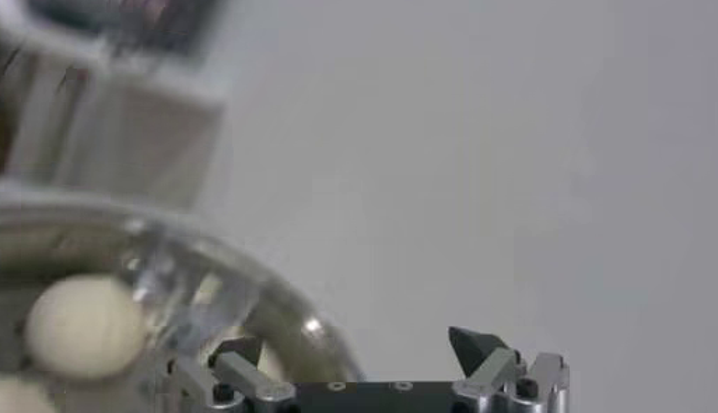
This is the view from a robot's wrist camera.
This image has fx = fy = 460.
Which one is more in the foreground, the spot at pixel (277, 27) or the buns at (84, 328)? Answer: the buns at (84, 328)
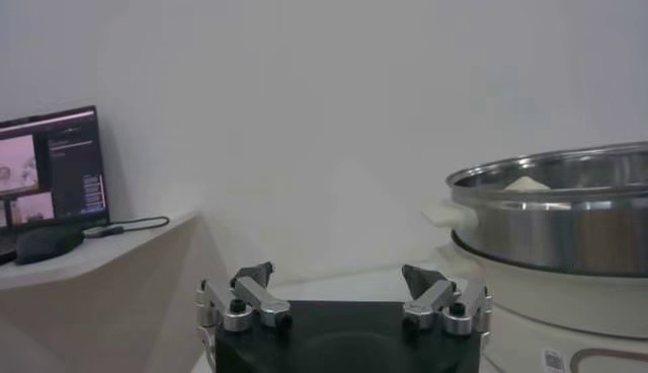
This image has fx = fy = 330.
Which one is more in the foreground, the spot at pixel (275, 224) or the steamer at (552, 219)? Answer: the steamer at (552, 219)
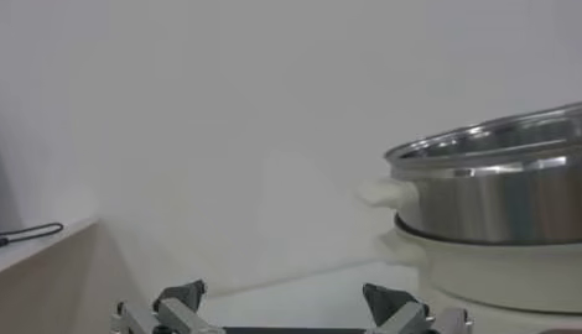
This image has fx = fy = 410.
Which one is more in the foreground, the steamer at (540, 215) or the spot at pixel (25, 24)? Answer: the steamer at (540, 215)
